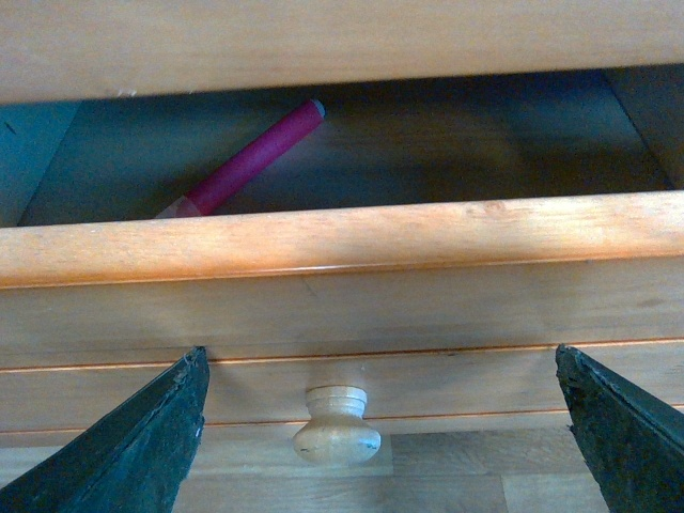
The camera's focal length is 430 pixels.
fingertips → the pink marker: 150 millimetres
nearest to gripper (the drawer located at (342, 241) | the pale knob): The pale knob
